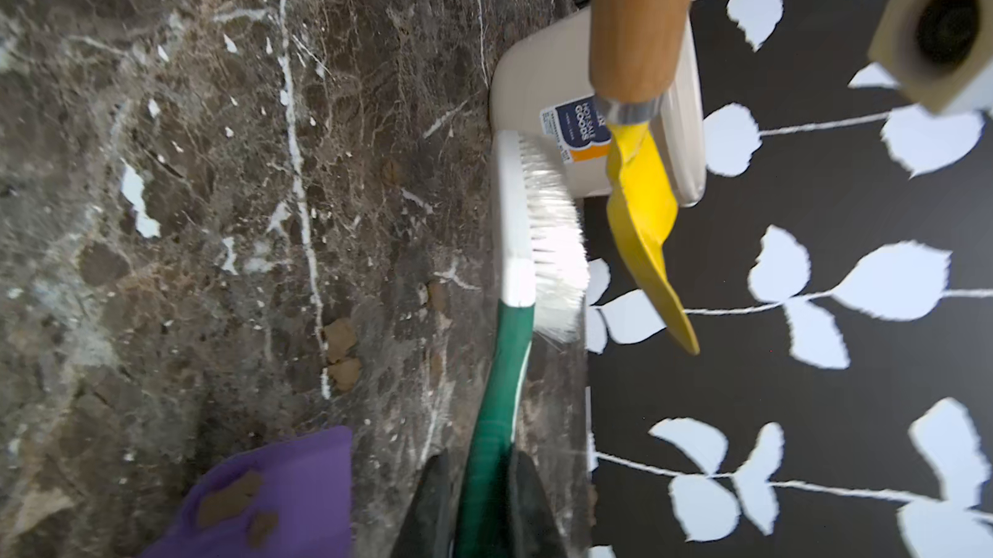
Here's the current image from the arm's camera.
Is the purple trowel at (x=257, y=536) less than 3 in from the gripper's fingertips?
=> nope
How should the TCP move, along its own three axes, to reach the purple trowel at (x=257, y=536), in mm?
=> 106 mm left, 127 mm down and 57 mm forward
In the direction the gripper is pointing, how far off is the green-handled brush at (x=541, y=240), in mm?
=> 54 mm
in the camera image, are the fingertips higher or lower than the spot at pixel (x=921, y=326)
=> lower
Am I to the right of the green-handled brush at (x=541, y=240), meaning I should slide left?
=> nope
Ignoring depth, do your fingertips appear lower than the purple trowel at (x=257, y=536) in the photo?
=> nope
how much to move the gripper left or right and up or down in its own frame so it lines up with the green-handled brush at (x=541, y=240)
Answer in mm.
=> 21 mm right and 27 mm up
